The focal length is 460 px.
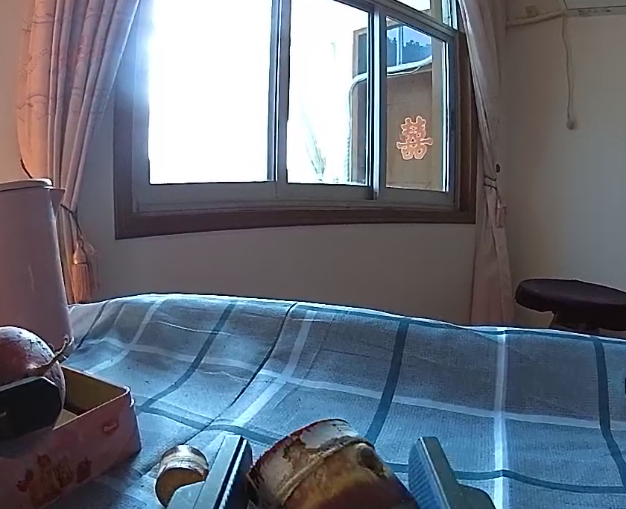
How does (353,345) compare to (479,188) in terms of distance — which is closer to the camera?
(353,345)

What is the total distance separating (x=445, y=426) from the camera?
355 millimetres

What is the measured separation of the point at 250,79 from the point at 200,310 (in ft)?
4.17

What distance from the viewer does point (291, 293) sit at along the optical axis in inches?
65.85

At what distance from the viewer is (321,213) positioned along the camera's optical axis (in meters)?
1.74

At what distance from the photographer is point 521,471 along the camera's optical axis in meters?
0.27

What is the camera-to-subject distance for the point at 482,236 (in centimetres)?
236.5

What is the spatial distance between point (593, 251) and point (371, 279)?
1.26 meters

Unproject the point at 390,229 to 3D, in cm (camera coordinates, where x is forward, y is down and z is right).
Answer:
(198.5, -11.4, 33.5)

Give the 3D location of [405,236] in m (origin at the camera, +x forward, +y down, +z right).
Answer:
(2.062, -0.086, 0.420)

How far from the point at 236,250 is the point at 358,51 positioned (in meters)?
1.09

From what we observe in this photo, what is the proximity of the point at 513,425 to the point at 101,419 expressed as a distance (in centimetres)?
32.9

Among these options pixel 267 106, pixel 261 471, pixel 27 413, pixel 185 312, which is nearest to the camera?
pixel 261 471

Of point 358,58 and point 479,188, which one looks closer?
point 358,58

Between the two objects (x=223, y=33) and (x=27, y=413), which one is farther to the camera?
(x=223, y=33)

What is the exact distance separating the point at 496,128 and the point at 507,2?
0.91 meters

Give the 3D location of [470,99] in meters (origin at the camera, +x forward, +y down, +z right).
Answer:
(2.289, -0.866, 0.835)

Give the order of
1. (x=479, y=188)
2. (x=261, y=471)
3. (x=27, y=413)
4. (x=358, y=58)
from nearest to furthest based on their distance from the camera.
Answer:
(x=261, y=471)
(x=27, y=413)
(x=358, y=58)
(x=479, y=188)

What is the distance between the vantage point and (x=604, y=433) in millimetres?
319

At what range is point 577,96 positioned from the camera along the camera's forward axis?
6.942ft

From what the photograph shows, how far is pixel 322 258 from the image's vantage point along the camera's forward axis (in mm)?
1756

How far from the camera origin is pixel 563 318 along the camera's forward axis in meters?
1.80

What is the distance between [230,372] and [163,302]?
0.566 feet
